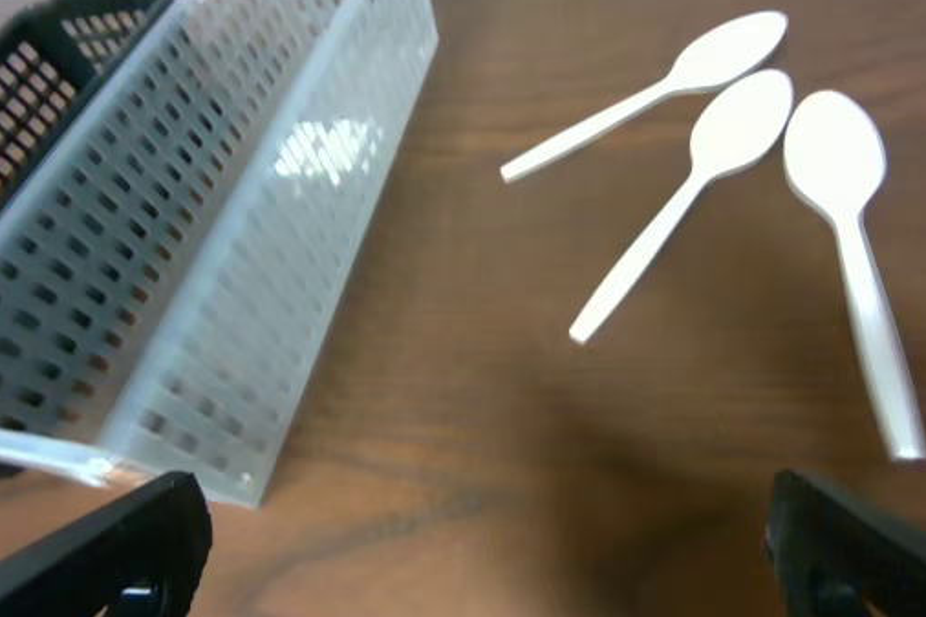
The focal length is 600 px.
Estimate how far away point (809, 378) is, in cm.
22.0
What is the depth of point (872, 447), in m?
0.20
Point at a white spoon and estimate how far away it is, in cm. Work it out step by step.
Location: (727, 54)
Endpoints: (506, 179), (786, 19)
Size in the image = sqrt((786 - 506)**2 + (179 - 19)**2) = 322 px
Real size ~ 17.9 cm
Distance from the camera = focal length * real size / size in the image = 600 * 17.9 / 322 = 33.4 cm
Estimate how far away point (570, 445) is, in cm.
22.9
